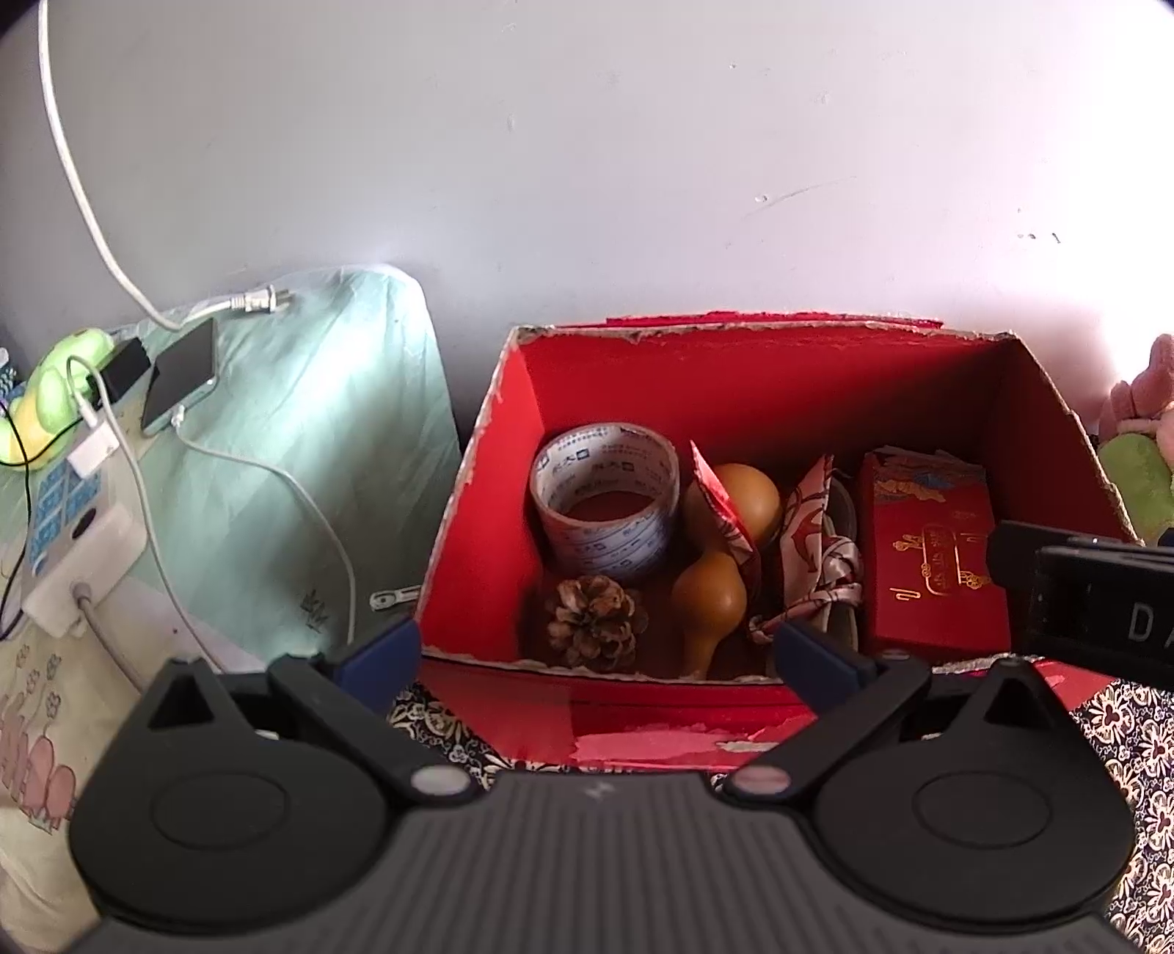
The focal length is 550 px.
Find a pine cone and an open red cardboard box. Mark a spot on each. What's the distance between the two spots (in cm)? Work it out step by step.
Pine cone: at (594, 621), depth ~ 26.9 cm
Open red cardboard box: at (733, 382), depth ~ 29.8 cm
Difference in the image plane ~ 14.8 cm
Depth difference = 29.8 - 26.9 = 2.9 cm
Total distance = sqrt(difference in the image plane**2 + depth difference**2) = sqrt(14.8**2 + 2.9**2) = 15.1 cm
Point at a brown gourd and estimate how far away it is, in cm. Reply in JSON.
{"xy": [712, 595], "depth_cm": 26.9}
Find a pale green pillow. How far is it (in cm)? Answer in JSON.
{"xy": [307, 412], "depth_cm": 31.4}
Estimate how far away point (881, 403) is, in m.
0.295
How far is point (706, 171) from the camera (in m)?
0.320
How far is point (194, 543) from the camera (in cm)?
23.9
